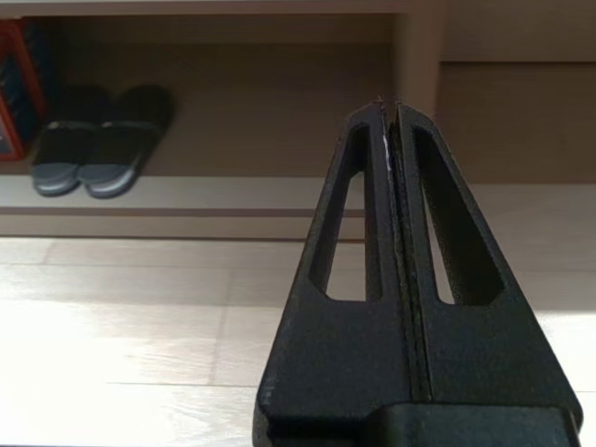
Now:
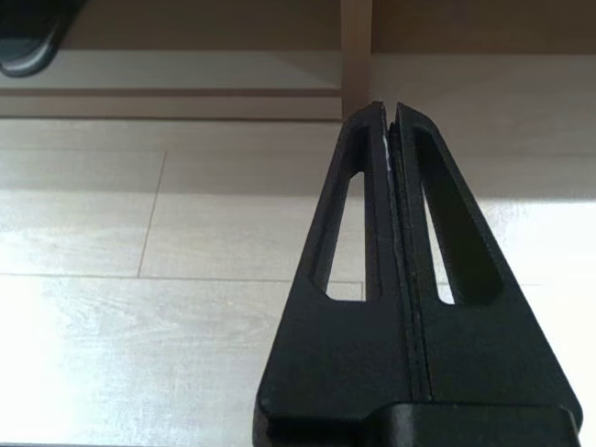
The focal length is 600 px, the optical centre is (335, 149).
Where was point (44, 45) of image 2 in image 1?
[129, 170]
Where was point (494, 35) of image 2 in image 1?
[527, 168]
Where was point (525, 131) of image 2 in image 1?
[566, 251]
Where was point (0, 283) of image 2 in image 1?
[75, 390]
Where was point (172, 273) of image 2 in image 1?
[243, 381]
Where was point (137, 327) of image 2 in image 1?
[210, 433]
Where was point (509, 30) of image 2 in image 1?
[540, 164]
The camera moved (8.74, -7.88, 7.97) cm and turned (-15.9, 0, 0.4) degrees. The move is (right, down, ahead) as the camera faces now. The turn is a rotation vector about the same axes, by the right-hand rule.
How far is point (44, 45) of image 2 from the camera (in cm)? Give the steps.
Match in image 1: (129, 170)
Lens distortion: small
Without the rotation = (129, 170) rotated by (15.9, 0, -0.4) degrees = (123, 2)
Shift in x = 123 - 44 = 79 px
Pixels from centre = 123 - 335 = -212 px
Depth = (focal length × move right - pixels from centre × move ahead) / shift = (600 × 8.74 - (-212) × 7.97) / 79 = (5244 - (-1689.64)) / 79 = 6933.64 / 79 = 87.8 cm
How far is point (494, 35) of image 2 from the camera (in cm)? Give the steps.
Match in image 1: (527, 168)
Lens distortion: small
Without the rotation = (527, 168) rotated by (15.9, 0, -0.4) degrees = (532, -3)
Shift in x = 532 - 494 = 38 px
Pixels from centre = 532 - 335 = 197 px
Depth = (focal length × move right - pixels from centre × move ahead) / shift = (600 × 8.74 - 197 × 7.97) / 38 = (5244 - 1570.09) / 38 = 3673.91 / 38 = 96.7 cm
